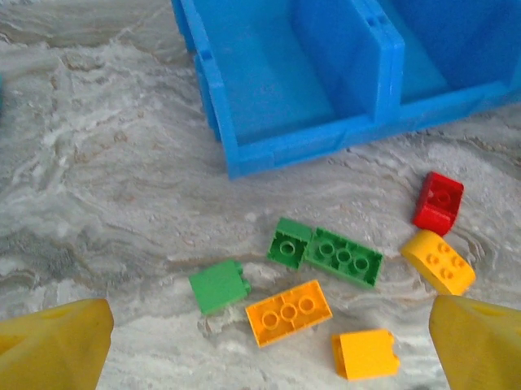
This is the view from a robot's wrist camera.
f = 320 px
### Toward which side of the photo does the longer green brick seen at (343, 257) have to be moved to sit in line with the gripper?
Left

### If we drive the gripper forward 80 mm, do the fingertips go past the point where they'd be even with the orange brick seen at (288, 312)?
No

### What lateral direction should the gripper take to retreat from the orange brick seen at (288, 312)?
Left

